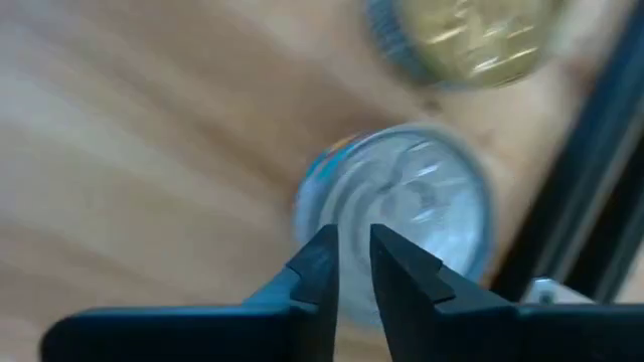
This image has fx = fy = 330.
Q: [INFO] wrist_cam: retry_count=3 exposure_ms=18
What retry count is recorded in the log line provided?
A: 3
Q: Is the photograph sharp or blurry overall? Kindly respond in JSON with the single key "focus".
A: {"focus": "blurry"}
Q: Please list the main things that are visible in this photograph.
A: Two tins, black gripper fingers, a wooden surface, black bars
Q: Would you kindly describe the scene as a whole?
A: The view looks down on a light wooden surface, with the black fingers of a gripper entering from the bottom edge. A round container with a silver top lies just beyond the fingers, and another with a gold top is partly cut off at the upper edge. Dark bars run diagonally along the right side.
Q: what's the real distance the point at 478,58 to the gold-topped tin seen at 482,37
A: 0.9 cm.
